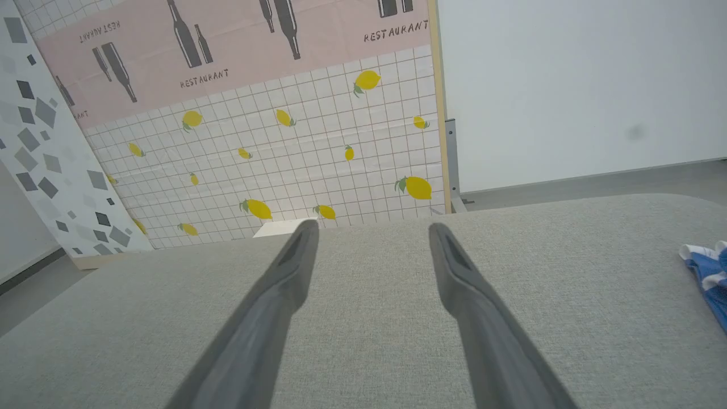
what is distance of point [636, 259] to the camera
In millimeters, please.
261
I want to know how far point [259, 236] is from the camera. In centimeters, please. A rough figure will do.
98
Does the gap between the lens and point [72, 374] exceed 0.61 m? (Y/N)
N
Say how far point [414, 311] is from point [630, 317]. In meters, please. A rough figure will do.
0.17
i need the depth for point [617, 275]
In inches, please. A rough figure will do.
10
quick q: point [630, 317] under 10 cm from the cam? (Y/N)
N
